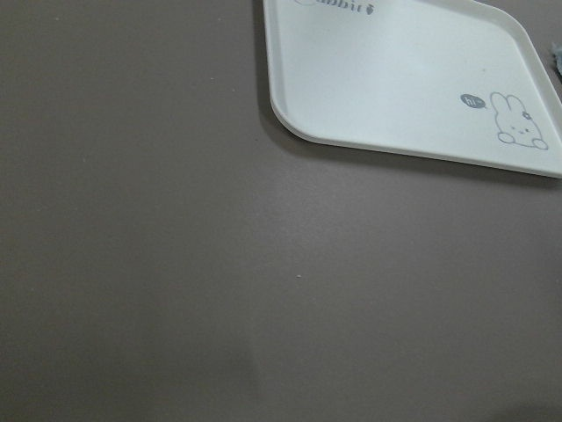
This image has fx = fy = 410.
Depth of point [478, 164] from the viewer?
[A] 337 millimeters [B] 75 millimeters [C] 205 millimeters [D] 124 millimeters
[A]
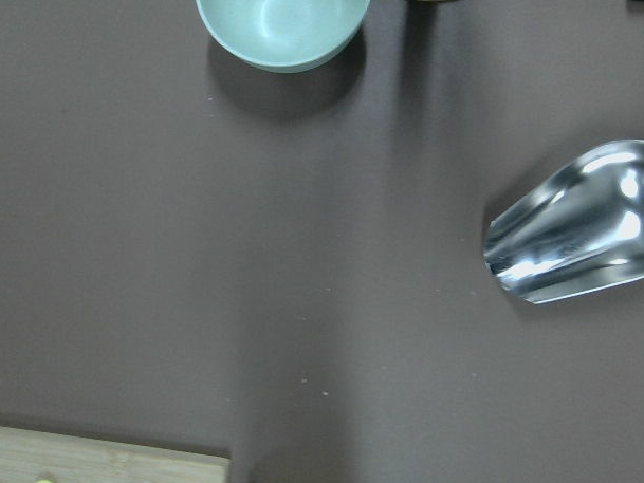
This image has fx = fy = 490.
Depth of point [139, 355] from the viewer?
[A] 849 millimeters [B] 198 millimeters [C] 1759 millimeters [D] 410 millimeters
[D]
